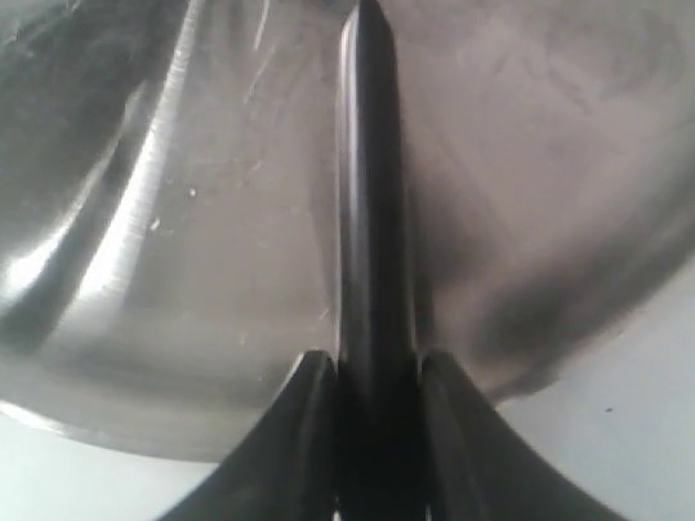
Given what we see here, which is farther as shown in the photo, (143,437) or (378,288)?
(143,437)

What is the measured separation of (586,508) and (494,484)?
0.011m

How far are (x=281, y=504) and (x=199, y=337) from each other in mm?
85

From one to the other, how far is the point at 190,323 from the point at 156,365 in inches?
0.51

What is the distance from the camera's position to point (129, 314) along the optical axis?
0.151 m

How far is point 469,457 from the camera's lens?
7.7cm

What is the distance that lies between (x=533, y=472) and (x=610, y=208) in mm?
88

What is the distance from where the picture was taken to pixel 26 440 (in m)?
0.161

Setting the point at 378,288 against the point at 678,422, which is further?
the point at 678,422

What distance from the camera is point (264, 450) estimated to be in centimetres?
8.1

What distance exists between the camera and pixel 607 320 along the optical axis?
14.5 centimetres

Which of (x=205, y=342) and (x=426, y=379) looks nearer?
(x=426, y=379)

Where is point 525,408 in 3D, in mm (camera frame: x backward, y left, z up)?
(-149, -42, -34)

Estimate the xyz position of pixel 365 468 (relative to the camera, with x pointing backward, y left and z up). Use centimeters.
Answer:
(-8.1, -0.2, -2.6)

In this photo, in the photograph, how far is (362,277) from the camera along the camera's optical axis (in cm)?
11.6

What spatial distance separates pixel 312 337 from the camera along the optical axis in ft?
0.483

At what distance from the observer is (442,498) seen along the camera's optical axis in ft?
0.240

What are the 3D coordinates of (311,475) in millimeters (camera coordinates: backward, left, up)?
(-81, 4, -27)

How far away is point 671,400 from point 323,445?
0.097 metres

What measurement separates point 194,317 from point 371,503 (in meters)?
0.072

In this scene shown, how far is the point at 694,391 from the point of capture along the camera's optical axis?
146 mm
